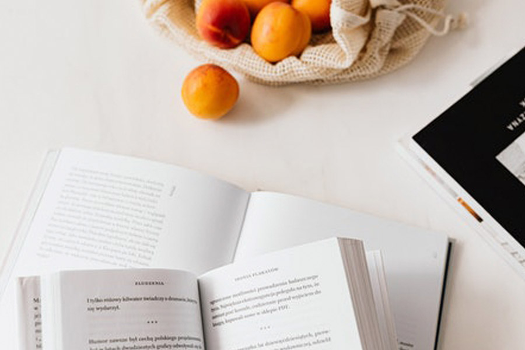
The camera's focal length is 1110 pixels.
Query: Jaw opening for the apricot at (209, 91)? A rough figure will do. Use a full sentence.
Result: To grasp the apricot at (209, 91), the gripper must open about 48 mm.
